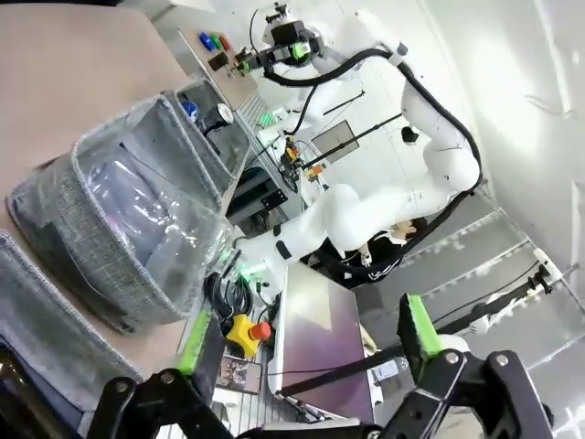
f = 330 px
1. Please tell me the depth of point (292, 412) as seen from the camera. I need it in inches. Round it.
32 inches
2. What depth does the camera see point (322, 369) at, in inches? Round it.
35 inches
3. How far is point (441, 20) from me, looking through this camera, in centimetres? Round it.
259 centimetres
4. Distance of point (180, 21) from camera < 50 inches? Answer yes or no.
No
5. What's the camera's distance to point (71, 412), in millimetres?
224 millimetres
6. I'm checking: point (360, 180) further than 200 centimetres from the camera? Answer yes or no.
Yes
